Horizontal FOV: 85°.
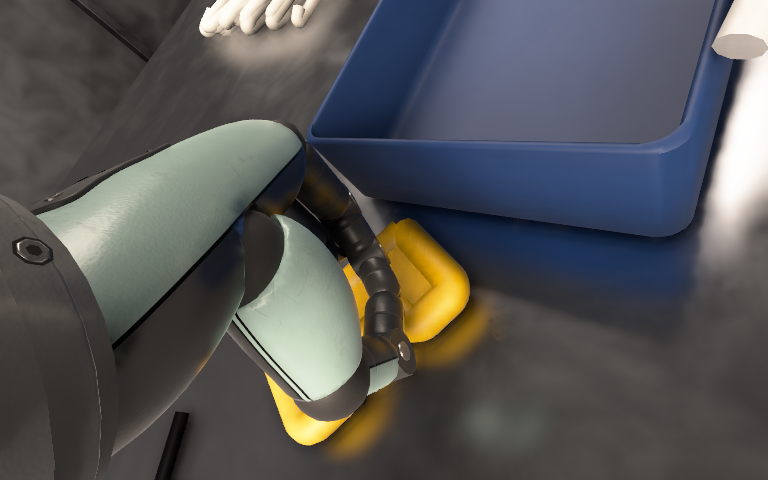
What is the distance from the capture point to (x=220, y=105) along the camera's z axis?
0.425 meters

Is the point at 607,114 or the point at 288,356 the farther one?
the point at 607,114

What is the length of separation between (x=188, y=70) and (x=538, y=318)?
0.536m

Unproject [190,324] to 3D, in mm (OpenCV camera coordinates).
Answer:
(-31, 13, 66)

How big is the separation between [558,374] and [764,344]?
2.34 inches

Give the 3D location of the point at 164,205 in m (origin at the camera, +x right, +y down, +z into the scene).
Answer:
(-0.037, -0.006, 0.071)

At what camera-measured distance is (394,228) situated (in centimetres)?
20.1

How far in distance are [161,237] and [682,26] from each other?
0.223 metres

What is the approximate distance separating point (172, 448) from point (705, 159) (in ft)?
0.914

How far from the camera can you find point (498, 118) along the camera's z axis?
215 millimetres

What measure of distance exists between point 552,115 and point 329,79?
0.195 meters

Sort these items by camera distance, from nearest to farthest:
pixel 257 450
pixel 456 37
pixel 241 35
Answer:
pixel 257 450, pixel 456 37, pixel 241 35

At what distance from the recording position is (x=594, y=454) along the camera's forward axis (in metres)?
0.135

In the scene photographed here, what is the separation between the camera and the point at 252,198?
0.301ft

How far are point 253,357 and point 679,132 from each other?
0.123 meters

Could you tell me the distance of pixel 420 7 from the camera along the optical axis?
256mm

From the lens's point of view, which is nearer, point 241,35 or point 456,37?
point 456,37

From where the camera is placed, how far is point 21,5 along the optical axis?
0.779 meters

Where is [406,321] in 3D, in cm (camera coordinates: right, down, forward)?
(0.9, 3.4, 17.4)

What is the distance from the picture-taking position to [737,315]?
132 mm

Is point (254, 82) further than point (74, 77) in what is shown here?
No

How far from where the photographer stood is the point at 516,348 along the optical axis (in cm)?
16.3

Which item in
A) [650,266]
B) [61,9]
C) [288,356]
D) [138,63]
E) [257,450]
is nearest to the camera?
[288,356]
